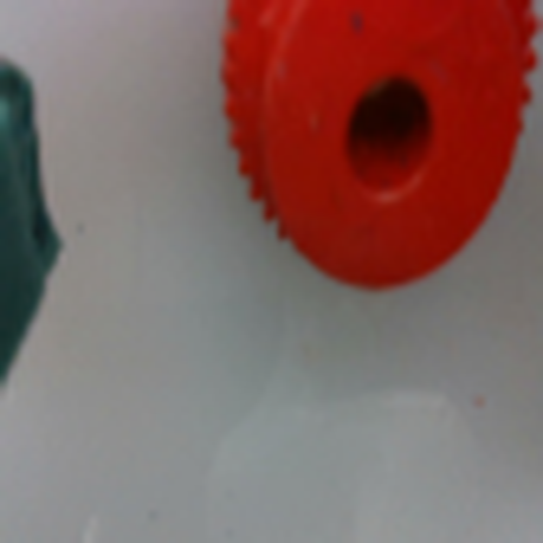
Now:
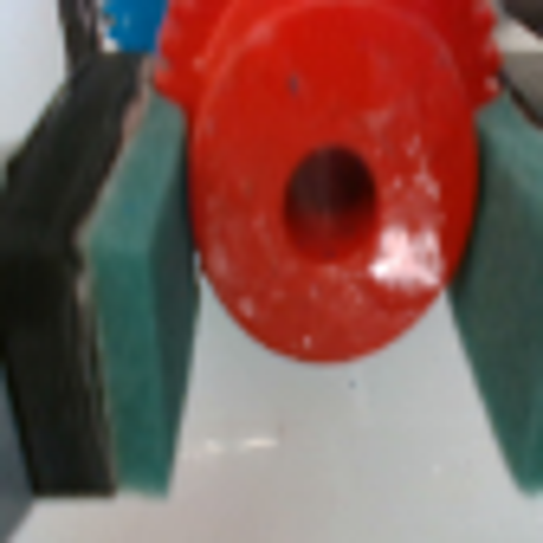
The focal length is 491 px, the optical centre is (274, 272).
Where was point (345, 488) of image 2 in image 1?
out of view
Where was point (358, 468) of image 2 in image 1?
out of view
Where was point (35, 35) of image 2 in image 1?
out of view
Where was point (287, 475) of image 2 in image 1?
out of view
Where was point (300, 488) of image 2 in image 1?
out of view
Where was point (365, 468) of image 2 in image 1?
out of view
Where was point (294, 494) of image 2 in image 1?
out of view
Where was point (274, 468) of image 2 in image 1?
out of view
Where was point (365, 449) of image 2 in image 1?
out of view
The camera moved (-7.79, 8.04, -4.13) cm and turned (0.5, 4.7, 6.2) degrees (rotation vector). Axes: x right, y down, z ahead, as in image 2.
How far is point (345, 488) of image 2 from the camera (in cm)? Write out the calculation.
Match in image 1: out of view, so can't triangulate
Depth by eye ≈ 39.4 cm
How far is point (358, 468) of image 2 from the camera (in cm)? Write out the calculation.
Match in image 1: out of view, so can't triangulate
Depth by eye ≈ 38.7 cm
